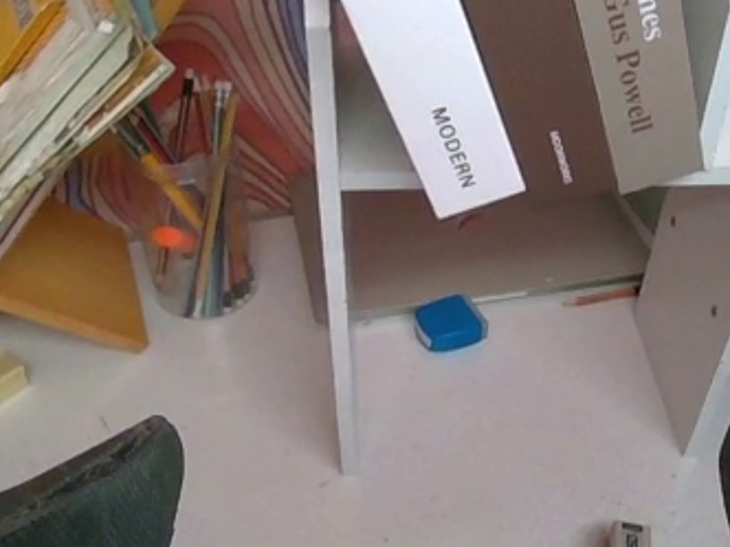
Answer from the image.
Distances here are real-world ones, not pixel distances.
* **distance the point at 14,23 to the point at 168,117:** 16 cm
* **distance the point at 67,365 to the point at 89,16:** 29 cm
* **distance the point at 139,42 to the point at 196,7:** 28 cm
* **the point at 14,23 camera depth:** 54 cm
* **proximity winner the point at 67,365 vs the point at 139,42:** The point at 139,42
